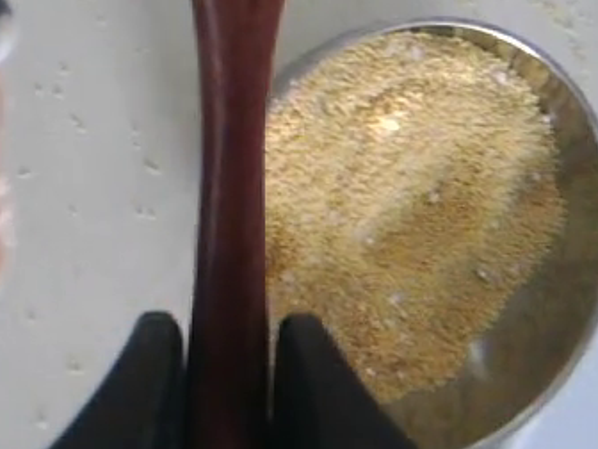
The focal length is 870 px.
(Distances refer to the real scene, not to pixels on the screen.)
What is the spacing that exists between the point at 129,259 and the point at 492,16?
6.49 inches

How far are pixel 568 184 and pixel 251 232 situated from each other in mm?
219

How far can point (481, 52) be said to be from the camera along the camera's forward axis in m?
0.275

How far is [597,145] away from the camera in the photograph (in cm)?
28.6

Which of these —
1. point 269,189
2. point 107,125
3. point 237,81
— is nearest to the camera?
point 237,81

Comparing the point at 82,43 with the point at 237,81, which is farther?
the point at 82,43

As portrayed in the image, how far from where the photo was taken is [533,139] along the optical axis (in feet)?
0.964

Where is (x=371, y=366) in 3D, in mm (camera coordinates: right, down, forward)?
(24, 47, 301)

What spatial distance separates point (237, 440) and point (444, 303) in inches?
8.39

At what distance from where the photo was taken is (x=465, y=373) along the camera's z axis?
30.7cm

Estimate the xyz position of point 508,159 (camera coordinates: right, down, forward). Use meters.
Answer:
(0.068, -0.022, 0.293)

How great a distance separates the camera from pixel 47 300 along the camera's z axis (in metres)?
0.291

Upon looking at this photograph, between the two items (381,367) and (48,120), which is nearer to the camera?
(48,120)

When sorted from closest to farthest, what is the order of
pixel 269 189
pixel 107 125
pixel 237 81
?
pixel 237 81, pixel 269 189, pixel 107 125

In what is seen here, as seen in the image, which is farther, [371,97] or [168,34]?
[168,34]

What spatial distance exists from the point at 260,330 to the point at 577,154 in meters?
0.215

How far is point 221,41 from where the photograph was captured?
0.103 m

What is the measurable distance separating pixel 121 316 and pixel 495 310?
129 millimetres

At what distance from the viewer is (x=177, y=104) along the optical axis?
296mm

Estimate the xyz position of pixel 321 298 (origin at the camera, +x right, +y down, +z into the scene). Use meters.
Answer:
(0.007, 0.024, 0.287)

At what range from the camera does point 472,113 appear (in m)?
0.282

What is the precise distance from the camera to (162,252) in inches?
11.94

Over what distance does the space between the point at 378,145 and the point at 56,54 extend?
108 mm
